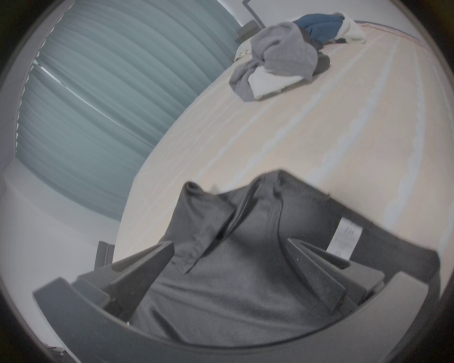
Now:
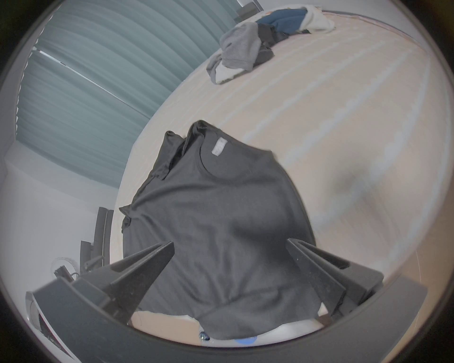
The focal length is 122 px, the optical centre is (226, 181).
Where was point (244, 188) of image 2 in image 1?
out of view
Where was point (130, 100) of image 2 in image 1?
[131, 128]
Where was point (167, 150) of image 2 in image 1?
[192, 227]
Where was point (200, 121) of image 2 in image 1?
[280, 175]
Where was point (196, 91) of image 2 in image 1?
[214, 113]
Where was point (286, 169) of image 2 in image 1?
out of view
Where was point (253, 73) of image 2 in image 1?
[317, 84]
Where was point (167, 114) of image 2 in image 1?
[174, 145]
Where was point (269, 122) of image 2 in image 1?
[414, 185]
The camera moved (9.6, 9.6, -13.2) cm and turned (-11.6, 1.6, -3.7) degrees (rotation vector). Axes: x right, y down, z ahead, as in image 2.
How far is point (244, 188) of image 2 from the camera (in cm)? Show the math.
Match in image 1: out of view, so can't triangulate
Depth by eye ≈ 15.4 cm
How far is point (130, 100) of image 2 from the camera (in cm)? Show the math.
Match in image 1: (131, 128)
Lens distortion: too large to triangulate
Depth by eye ≈ 103.5 cm
